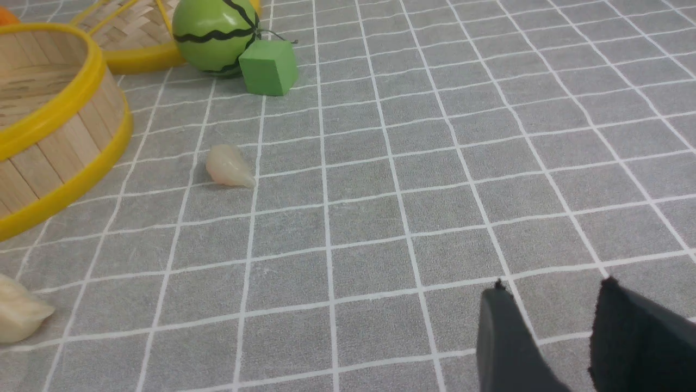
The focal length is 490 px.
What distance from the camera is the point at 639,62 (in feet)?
1.289

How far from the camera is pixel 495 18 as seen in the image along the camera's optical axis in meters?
0.477

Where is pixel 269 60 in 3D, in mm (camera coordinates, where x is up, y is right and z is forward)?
(117, -72, 400)

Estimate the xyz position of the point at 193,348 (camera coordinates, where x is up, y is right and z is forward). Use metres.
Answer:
(-0.074, -0.085, 0.256)

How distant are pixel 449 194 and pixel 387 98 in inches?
4.84

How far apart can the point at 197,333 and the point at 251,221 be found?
81 mm

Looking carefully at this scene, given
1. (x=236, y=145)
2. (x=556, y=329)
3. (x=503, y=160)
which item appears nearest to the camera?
(x=556, y=329)

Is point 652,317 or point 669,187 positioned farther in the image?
point 669,187

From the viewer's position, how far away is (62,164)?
0.340 meters

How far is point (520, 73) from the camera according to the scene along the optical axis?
403 millimetres

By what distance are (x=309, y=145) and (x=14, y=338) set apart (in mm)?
214

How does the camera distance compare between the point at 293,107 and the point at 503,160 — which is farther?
the point at 293,107

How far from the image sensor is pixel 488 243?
0.281 meters

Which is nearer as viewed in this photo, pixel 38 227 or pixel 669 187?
pixel 669 187

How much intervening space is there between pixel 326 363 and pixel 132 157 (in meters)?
0.243

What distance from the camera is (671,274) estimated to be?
253 mm

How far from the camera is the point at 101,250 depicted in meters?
0.314

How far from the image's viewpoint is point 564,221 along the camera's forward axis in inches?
11.27

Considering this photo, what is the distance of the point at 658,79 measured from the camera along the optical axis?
1.227 ft

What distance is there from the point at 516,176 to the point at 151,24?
39.4 centimetres

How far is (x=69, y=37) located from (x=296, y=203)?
0.267 m

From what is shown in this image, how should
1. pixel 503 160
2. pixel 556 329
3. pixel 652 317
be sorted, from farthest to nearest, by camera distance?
pixel 503 160, pixel 556 329, pixel 652 317

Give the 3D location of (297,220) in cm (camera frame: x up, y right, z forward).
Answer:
(-1.0, -3.9, 31.3)
